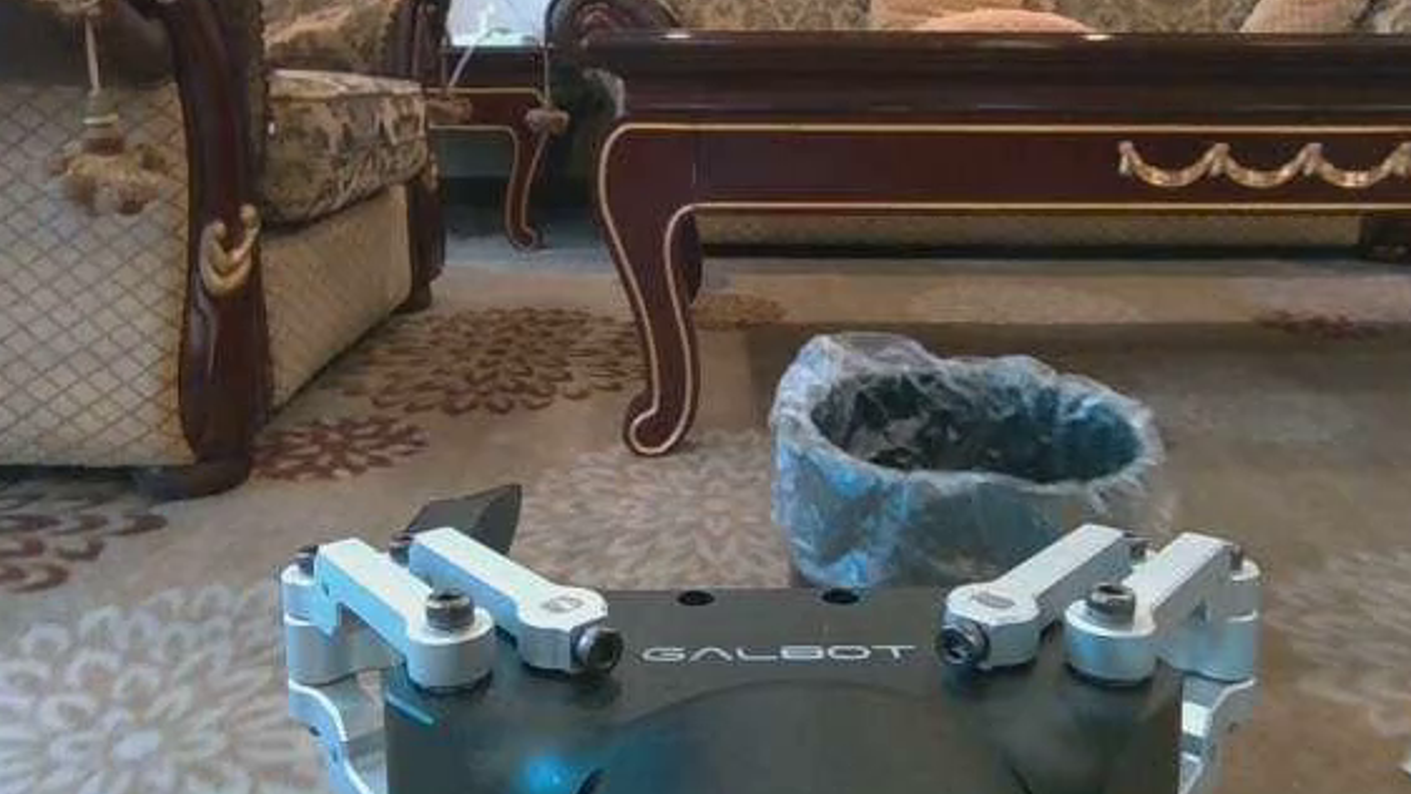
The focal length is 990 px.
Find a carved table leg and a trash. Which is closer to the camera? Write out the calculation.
Carved table leg: pixel (643, 174), depth ≈ 116.2 cm
Trash: pixel (1018, 428), depth ≈ 69.4 cm
Comparison: 69.4 < 116.2
Closer to the camera: trash
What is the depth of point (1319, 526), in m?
1.046
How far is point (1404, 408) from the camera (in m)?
1.398
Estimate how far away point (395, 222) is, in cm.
174.3
